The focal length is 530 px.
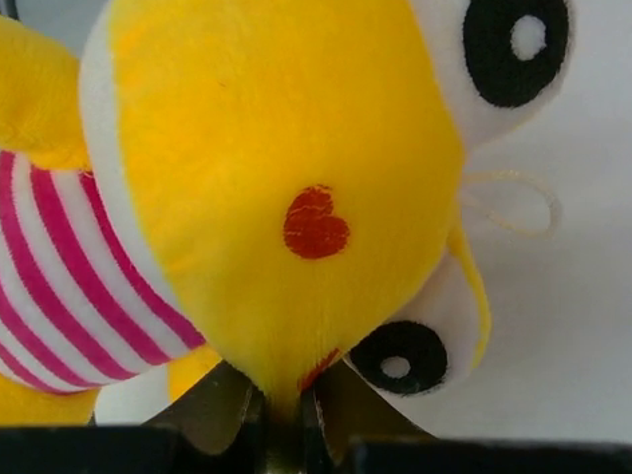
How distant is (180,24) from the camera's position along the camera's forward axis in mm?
92

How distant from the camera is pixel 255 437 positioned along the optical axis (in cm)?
6.7

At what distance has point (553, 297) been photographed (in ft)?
0.64

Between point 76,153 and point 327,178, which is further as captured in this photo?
point 76,153

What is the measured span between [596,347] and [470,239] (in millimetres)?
59

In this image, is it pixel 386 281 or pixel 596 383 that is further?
pixel 596 383

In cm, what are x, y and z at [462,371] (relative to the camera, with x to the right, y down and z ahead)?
(3.7, 3.4, 13.3)

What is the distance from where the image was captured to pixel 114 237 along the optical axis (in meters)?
0.12

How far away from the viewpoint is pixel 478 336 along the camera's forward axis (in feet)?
0.43

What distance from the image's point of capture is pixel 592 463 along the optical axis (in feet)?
0.11

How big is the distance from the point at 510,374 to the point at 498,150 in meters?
0.09

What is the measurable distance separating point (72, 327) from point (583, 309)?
6.75 inches

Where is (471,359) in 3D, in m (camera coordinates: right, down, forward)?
(0.040, 0.031, 0.133)

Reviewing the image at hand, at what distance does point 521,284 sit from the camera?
198 millimetres

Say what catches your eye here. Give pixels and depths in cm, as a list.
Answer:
- held yellow toy (263,158): 8.6 cm

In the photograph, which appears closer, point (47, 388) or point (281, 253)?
point (281, 253)

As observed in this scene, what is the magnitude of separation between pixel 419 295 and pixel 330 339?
0.03 metres

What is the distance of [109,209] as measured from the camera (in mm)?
103
